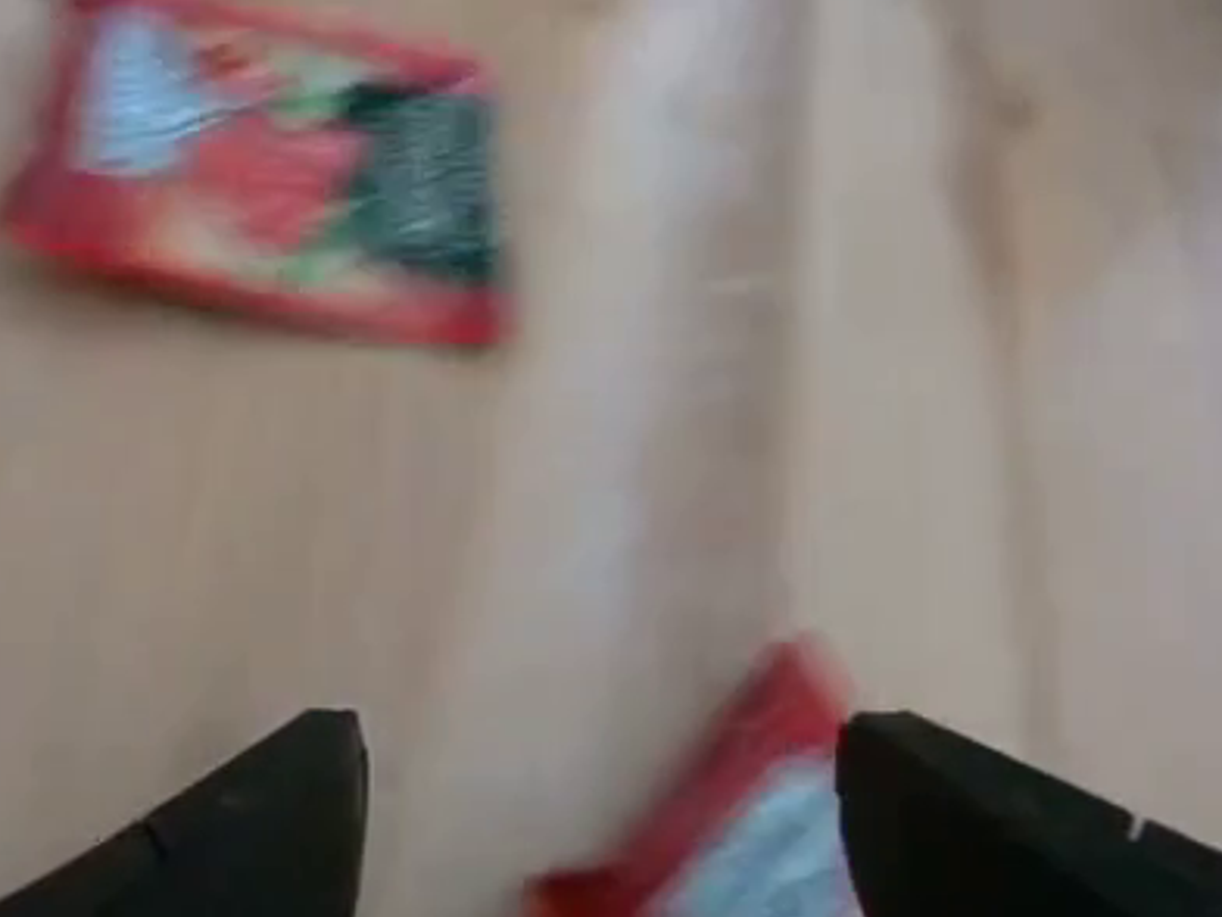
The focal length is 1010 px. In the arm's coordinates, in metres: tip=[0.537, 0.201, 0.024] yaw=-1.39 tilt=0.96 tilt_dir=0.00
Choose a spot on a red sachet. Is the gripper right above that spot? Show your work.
Red sachet: at (752, 899)
Spot straight below the gripper: (568, 775)
Offset right in the picture ~ 0.020 m
Offset up in the picture ~ -0.015 m
Picture right, in the arm's axes = (cos(yaw), sin(yaw)) = (cos(-1.39), sin(-1.39)) = (0.180, -0.984)
Picture up, in the arm's axes = (-sin(yaw), cos(yaw)) = (0.984, 0.180)
Move = offset right * picture right + offset up * picture up = 0.020 * (0.180, -0.984) + (-0.015) * (0.984, 0.180) = (-0.011, -0.022) m
Target = tip + move = (0.537, 0.201) + (-0.011, -0.022) = (0.526, 0.179) m
Distance to move = sqrt((-0.011)**2 + (-0.022)**2) = 0.025 m
Lined up (within 0.02 m)? 0.025 >= 0.02, so no
